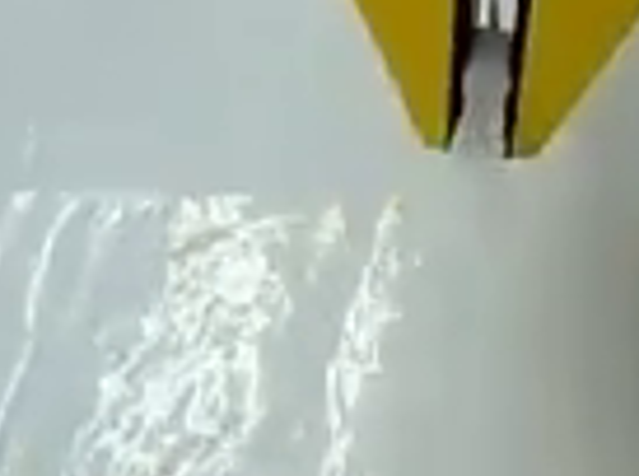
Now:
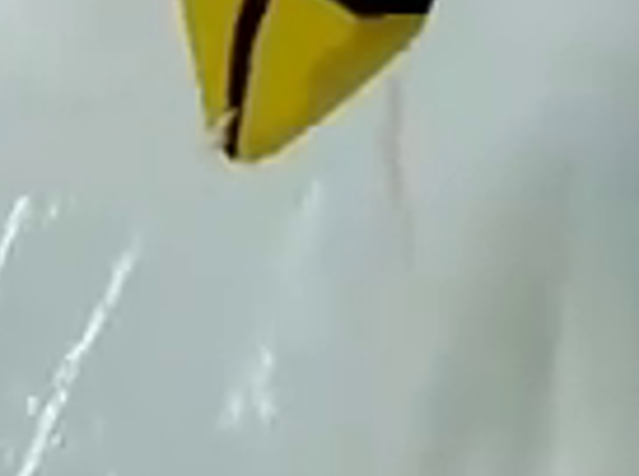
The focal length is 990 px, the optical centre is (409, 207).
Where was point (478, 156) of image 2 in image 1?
[222, 148]
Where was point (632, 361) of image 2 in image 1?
[433, 432]
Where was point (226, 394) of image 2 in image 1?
out of view
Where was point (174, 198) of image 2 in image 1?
out of view
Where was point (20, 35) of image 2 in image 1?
out of view
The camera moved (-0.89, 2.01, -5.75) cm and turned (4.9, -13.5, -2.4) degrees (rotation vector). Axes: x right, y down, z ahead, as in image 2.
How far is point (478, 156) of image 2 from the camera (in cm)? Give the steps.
Match in image 1: (222, 148)
Lens distortion: small
With the camera's turn undone = (222, 148) rotated by (-4.9, 13.5, 2.4) degrees = (458, 231)
Shift in y = 231 - 156 = 75 px
Pixels from centre = 231 - 207 = 24 px
Depth = (focal length * move down - pixels from centre * move ahead) / shift = (990 * 2.01 - 24 * (-5.75)) / 75 = (1989.9 - (-138)) / 75 = 2127.9 / 75 = 28.4 cm
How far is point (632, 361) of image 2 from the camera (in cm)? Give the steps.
Match in image 1: (433, 432)
Lens distortion: small
With the camera's turn undone = (433, 432) rotated by (-4.9, 13.5, 2.4) degrees = (664, 539)
Shift in y = 539 - 361 = 178 px
Pixels from centre = 539 - 207 = 332 px
Depth = (focal length * move down - pixels from centre * move ahead) / shift = (990 * 2.01 - 332 * (-5.75)) / 178 = (1989.9 - (-1909)) / 178 = 3898.9 / 178 = 21.9 cm
